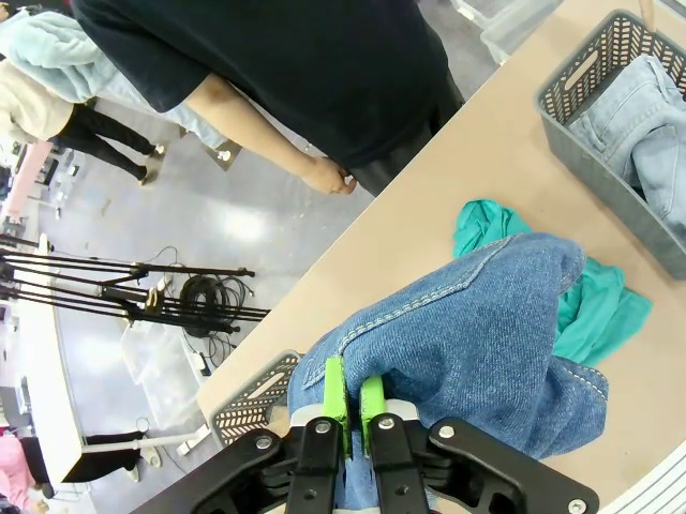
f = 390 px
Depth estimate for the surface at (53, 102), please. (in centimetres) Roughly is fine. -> ~182 cm.
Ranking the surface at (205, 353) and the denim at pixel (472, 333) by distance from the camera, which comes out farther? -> The surface at (205, 353).
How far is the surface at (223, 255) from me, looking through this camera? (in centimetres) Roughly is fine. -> ~206 cm.
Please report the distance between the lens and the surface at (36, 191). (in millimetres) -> ~4188 mm.
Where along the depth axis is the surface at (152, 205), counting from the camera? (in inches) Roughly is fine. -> ~102 in.
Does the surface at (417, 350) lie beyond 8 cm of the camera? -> Yep.
